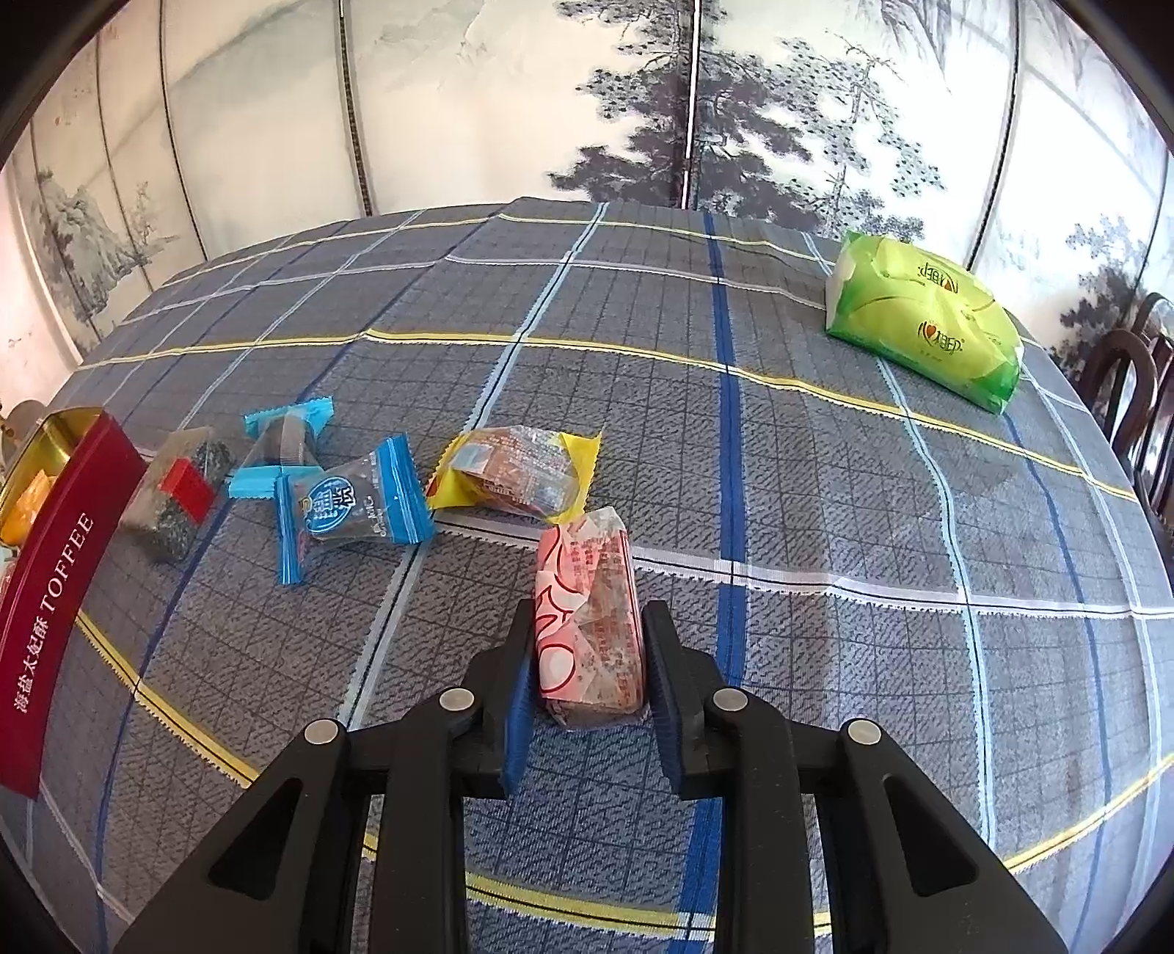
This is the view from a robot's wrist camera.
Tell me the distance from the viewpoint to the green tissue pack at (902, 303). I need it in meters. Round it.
0.19 metres.

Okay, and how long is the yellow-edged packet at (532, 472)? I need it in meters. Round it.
0.05 metres.

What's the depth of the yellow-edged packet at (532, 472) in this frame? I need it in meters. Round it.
0.14 metres.

